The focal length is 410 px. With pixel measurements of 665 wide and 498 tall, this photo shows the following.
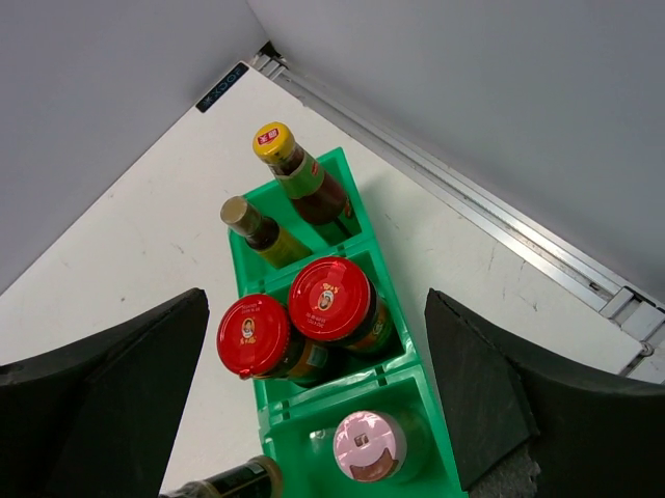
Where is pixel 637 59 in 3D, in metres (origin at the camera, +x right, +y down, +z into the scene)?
(0.172, -0.110, 0.227)

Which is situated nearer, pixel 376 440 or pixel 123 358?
pixel 123 358

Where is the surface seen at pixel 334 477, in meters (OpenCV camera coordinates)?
(0.001, 0.214, 0.389)

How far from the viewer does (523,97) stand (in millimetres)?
321

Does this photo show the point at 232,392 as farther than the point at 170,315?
Yes

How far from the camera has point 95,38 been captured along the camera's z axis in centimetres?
56.5

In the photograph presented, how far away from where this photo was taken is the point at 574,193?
364mm

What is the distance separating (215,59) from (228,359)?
22.02 inches

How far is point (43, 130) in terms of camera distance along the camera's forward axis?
592mm

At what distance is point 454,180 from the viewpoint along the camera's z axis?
1.601 ft

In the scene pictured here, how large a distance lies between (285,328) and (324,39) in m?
0.399

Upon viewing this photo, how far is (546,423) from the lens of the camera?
67 millimetres

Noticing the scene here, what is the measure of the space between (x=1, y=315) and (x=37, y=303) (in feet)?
0.271

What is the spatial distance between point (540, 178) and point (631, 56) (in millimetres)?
166

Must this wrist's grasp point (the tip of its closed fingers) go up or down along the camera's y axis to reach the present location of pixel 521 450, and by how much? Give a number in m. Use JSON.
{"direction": "down", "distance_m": 0.020}

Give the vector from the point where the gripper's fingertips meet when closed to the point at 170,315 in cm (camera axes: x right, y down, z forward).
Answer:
(-4.1, 0.1, -3.1)

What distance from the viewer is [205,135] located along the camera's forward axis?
66.1 cm

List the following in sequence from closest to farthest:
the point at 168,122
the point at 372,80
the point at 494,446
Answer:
the point at 494,446, the point at 372,80, the point at 168,122

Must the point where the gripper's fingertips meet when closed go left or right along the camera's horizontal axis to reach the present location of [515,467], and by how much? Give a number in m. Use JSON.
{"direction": "right", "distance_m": 0.041}

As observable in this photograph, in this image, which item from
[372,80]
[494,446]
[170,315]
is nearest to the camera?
[494,446]

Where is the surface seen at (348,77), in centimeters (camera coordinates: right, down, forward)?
(2.1, -24.3, 55.2)

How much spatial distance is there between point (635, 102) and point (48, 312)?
30.12 inches

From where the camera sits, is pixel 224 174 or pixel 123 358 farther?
pixel 224 174

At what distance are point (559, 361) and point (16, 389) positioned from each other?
0.099 m

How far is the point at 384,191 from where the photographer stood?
0.495 meters

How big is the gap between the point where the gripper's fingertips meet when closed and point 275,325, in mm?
177

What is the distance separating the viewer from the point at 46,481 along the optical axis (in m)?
0.071
